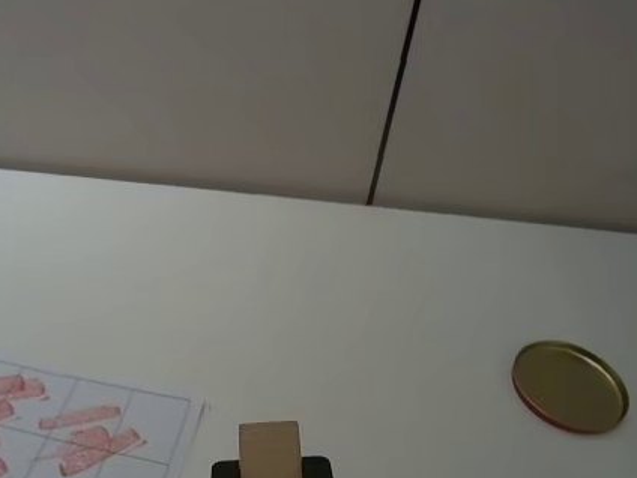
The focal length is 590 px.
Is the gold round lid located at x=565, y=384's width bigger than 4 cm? Yep
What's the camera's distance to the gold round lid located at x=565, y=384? 35.9 cm
